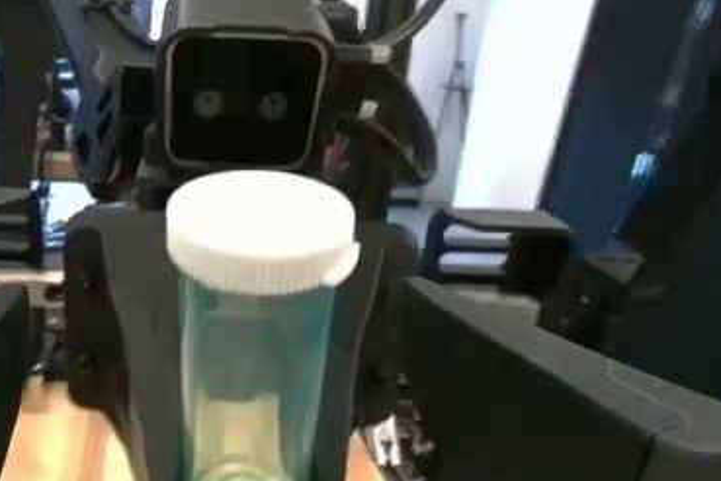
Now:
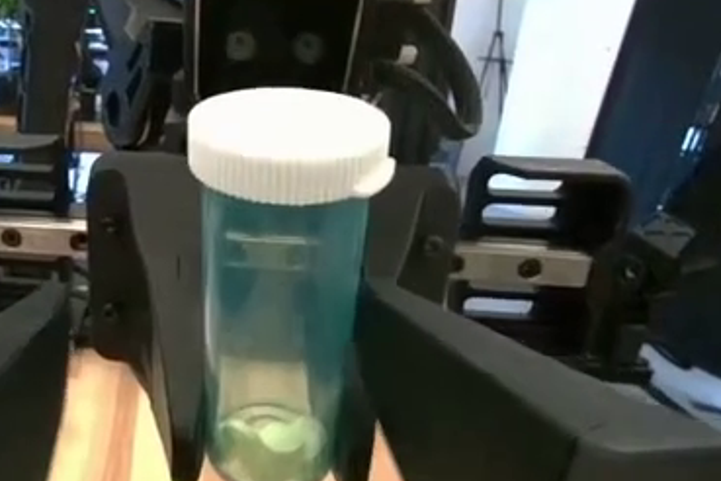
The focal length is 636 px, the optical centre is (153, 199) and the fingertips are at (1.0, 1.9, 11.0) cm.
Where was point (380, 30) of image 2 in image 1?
[341, 87]
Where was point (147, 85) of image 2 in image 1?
[117, 126]
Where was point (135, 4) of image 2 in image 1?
[104, 47]
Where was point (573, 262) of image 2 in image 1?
[524, 310]
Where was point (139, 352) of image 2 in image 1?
[114, 402]
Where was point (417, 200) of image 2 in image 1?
[378, 256]
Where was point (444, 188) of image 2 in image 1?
[403, 245]
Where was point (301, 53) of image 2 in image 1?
[267, 110]
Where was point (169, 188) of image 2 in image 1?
[143, 244]
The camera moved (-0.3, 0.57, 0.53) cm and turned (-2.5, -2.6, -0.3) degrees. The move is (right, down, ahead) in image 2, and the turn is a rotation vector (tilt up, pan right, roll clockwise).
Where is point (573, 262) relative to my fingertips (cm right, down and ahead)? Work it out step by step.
Same point in image 1: (524, 310)
Lens distortion: small, but the shift is too small to rely on once the turn is undone
Depth by eye ~ 16.8 cm
Right of the camera ~ 11.3 cm
Down from the camera ~ 1.7 cm
Offset = (right, down, depth) - fingertips = (11.3, 1.7, 16.8) - (1.0, 1.9, 11.0) = (10.3, -0.2, 5.8) cm
Between the fingers? no
